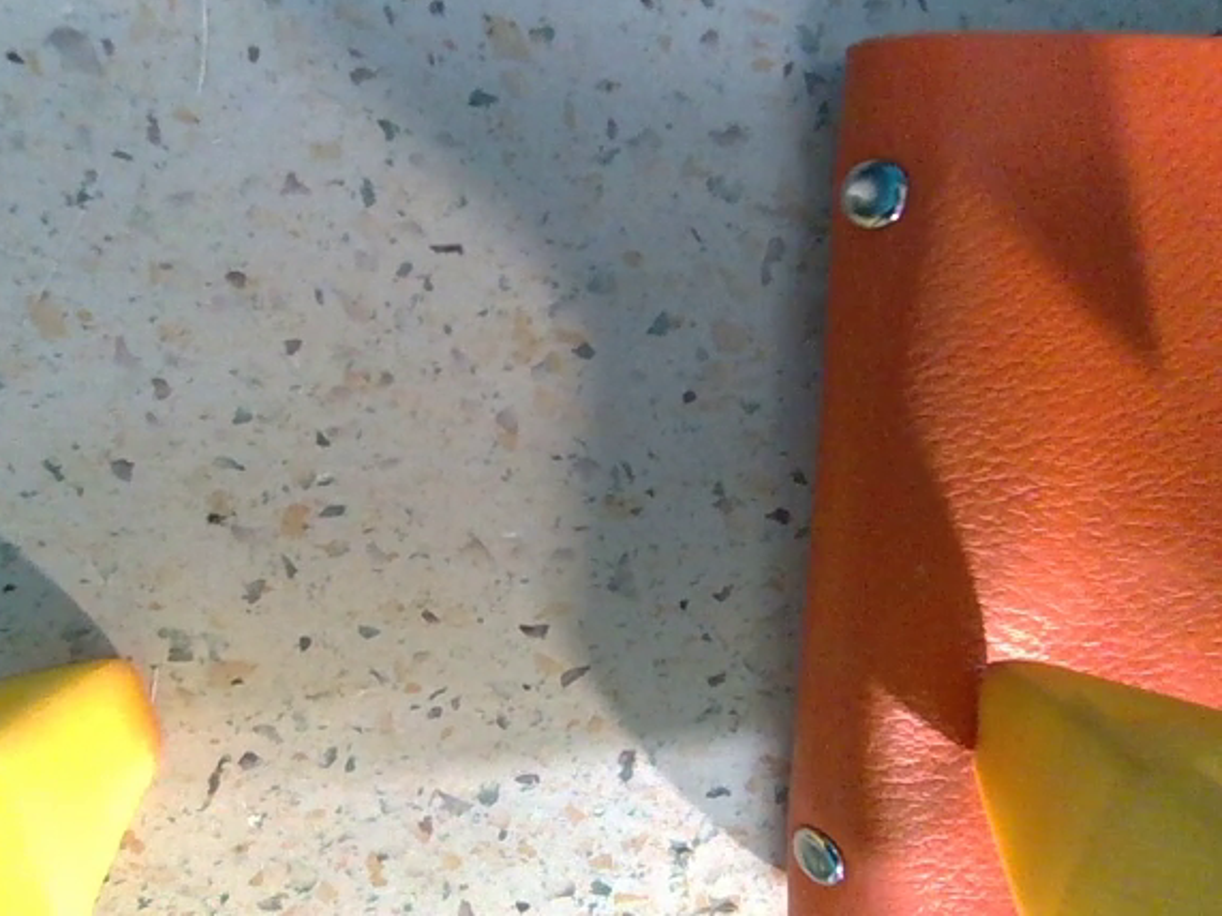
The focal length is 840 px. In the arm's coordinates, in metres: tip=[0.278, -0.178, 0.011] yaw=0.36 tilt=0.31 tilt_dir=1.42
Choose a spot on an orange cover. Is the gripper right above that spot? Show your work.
Orange cover: pixel (1019, 478)
Where the gripper would land: (542, 685)
Gap right in the image ≈ 0.047 m
Gap up in the image ≈ 0.027 m
Image right, in the arm's axes = (cos(yaw), sin(yaw)) = (cos(0.36), sin(0.36)) = (0.936, 0.352)
Image up, in the arm's axes = (-sin(yaw), cos(yaw)) = (-0.352, 0.936)
Move = gap right × image right + gap up × image up = 0.047 × (0.936, 0.352) + 0.027 × (-0.352, 0.936) = (0.034, 0.042) m
New position = tip + move = (0.278, -0.178) + (0.034, 0.042) = (0.312, -0.136) m
Length of the move = √(0.034² + 0.042²) = 0.054 m
Lined up (within 0.02 m)? 0.054 ≥ 0.02, so no
